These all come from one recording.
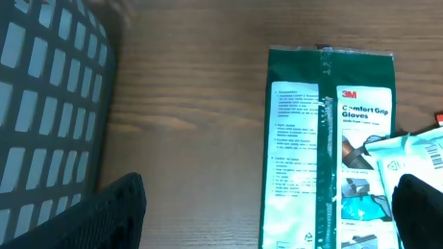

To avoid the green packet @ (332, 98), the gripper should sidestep left.
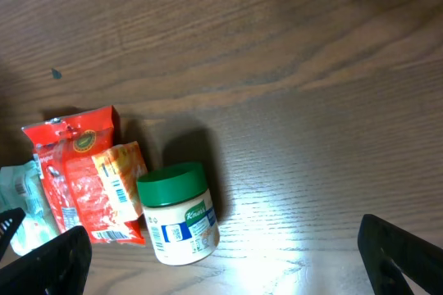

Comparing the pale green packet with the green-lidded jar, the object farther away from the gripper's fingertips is the pale green packet.
